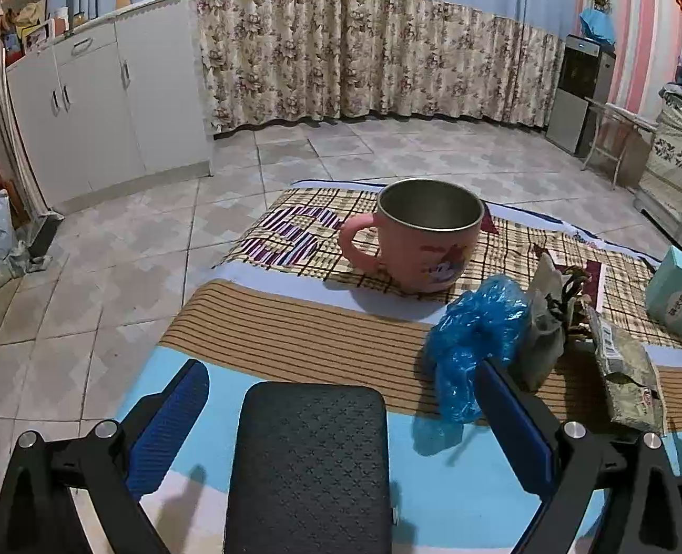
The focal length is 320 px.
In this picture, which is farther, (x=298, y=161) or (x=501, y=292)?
(x=298, y=161)

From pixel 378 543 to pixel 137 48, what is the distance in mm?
1580

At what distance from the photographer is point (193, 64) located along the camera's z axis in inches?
42.43

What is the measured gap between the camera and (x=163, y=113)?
3.847 feet

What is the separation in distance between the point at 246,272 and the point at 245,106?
196.7cm

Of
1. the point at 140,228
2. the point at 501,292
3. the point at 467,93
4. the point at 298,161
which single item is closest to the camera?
the point at 501,292

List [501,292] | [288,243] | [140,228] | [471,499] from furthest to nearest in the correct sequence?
[140,228] → [288,243] → [501,292] → [471,499]

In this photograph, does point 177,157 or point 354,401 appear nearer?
point 354,401

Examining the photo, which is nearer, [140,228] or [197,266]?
[197,266]

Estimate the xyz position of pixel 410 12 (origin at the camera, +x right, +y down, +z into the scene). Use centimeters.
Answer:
(46.8, -174.9, 158.6)

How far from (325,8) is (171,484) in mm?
2177

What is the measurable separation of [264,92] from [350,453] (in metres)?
2.12

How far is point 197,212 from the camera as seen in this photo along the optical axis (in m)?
1.23

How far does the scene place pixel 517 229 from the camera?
0.32 metres

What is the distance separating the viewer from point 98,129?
1.06 m

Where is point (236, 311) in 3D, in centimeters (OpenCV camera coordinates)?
(-7.8, 2.6, 23.4)

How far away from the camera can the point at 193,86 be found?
1.15m

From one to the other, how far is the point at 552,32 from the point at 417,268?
3.04m

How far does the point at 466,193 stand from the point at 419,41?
7.289 ft

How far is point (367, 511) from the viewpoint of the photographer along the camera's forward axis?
0.13m

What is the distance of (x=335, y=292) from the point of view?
0.827 ft

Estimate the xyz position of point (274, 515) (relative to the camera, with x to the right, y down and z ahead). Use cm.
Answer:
(-3.1, 11.4, 12.2)

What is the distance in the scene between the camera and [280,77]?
175.1 centimetres
